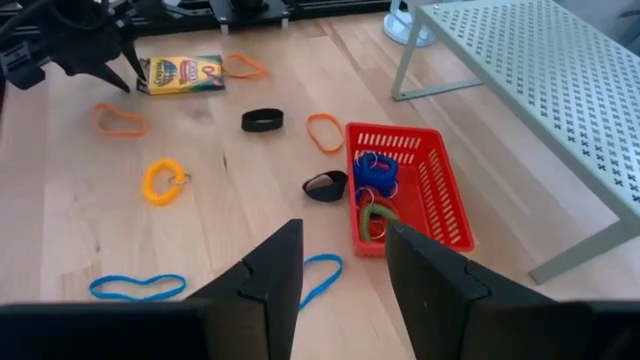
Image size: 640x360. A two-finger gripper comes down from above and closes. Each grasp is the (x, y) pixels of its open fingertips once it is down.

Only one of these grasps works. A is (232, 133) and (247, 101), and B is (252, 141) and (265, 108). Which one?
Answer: B

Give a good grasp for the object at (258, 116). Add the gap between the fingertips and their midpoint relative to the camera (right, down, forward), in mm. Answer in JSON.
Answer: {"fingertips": [[229, 127], [294, 119]], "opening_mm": 85, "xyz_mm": [-73, -71, 425]}

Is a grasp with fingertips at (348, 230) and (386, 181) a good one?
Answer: No

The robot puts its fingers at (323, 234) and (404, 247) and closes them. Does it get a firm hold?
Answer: No

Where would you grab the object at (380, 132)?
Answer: [[332, 183], [399, 189]]

